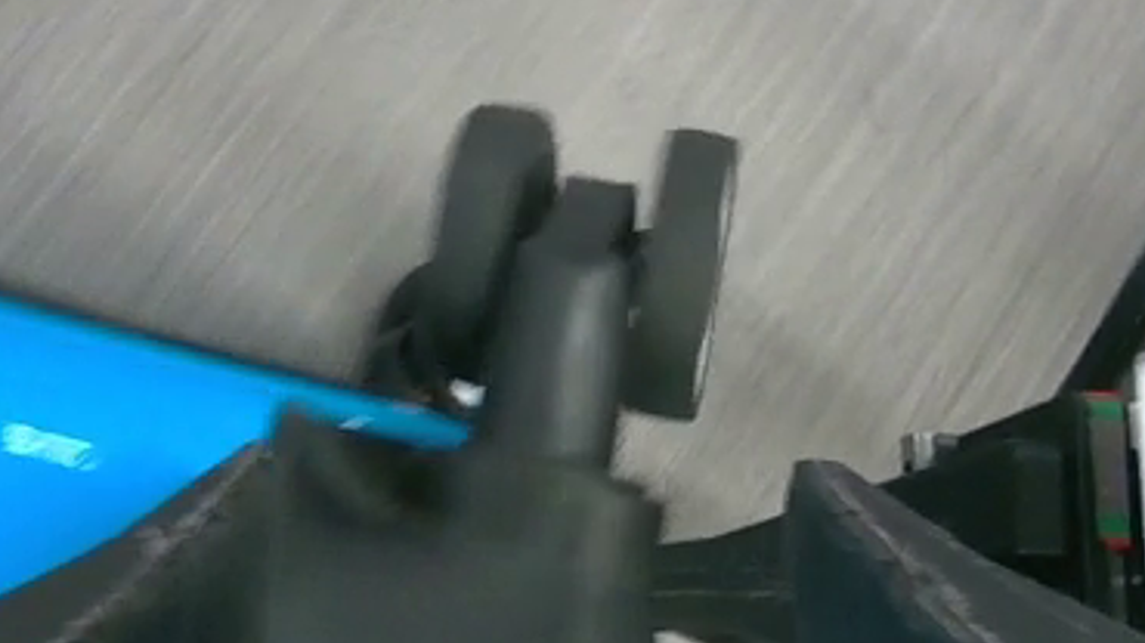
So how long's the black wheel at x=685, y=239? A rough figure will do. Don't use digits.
Five centimetres.
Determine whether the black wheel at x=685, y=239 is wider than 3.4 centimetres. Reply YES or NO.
NO.
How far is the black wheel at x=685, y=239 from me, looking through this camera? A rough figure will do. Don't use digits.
Twenty-two centimetres.
